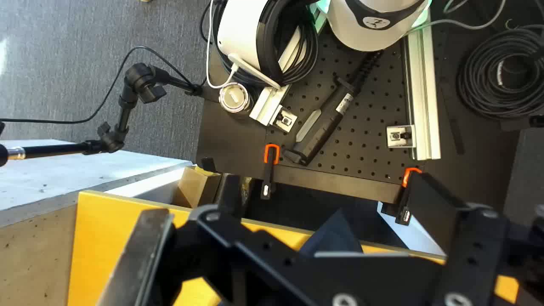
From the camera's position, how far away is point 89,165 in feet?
3.30

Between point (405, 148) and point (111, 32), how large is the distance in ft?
4.85

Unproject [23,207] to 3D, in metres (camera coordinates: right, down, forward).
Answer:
(-0.463, 0.098, 0.578)

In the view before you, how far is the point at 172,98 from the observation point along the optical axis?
151.7cm

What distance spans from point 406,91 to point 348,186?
8.23 inches

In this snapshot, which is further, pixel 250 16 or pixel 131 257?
pixel 250 16

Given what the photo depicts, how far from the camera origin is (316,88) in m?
0.60

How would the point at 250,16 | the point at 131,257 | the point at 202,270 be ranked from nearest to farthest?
the point at 131,257 < the point at 202,270 < the point at 250,16

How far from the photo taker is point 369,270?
87 millimetres

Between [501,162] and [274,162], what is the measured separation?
0.42 metres

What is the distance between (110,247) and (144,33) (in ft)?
3.71

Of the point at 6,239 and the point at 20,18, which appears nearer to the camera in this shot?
the point at 6,239

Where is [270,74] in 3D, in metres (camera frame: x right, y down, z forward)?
(-0.005, -0.130, 0.504)

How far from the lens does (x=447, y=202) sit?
0.12 metres

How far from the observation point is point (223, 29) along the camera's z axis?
0.48 metres

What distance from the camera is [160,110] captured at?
1526 millimetres

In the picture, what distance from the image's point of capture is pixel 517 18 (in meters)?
0.56

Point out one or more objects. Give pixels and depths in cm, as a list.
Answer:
- yellow table [104, 221]: 69.1 cm
- black perforated board [361, 147]: 60.2 cm
- dark blue garment [333, 238]: 61.1 cm
